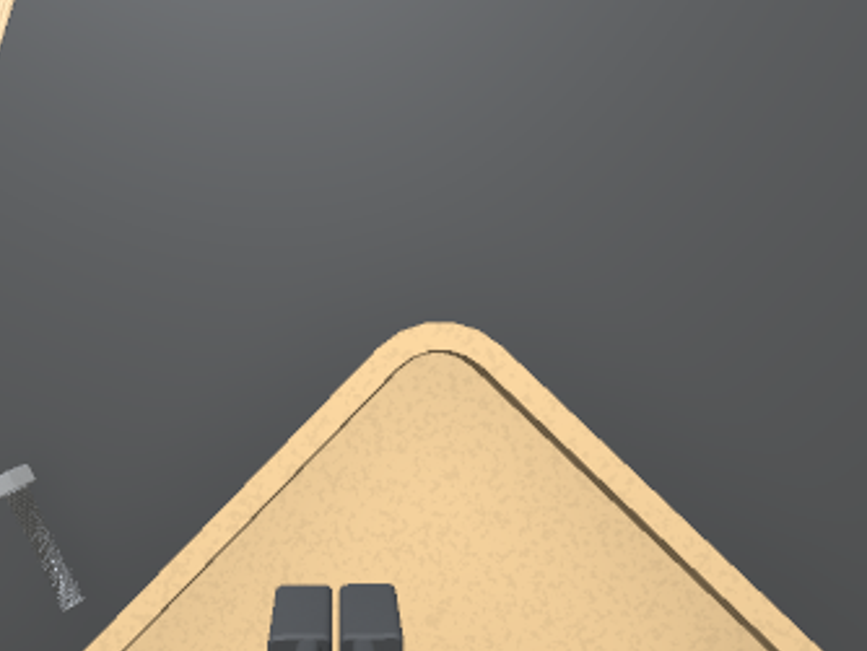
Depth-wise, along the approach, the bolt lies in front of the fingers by 0.120 m.
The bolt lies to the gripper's left.
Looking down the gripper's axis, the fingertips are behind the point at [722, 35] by 0.139 m.
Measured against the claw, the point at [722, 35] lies right.
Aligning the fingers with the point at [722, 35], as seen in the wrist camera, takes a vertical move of 0.118 m up.
